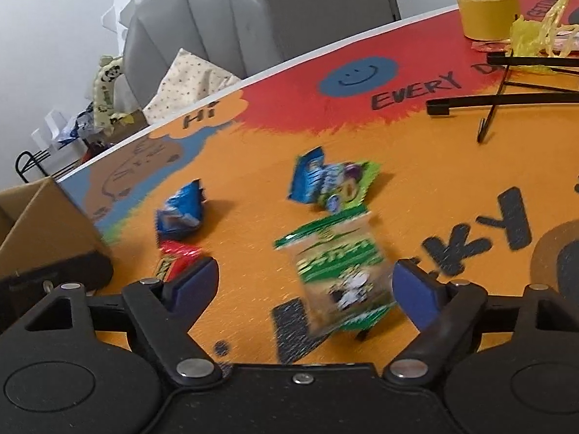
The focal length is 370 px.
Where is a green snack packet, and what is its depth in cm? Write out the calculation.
Position in the image: (342, 267)
Endpoints: (303, 290), (385, 256)
Size in the image = sqrt((385 - 303)^2 + (290 - 256)^2) = 89 px
Physical size: about 4.8 cm
Depth = focal length * physical size / size in the image = 370 * 4.8 / 89 = 20.0 cm
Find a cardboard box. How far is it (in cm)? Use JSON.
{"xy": [28, 227], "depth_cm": 22.2}
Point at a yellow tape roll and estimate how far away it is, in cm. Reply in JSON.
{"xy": [489, 9], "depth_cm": 34.6}
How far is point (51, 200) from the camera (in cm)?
24.9
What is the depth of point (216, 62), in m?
1.023
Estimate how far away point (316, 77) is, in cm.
44.6
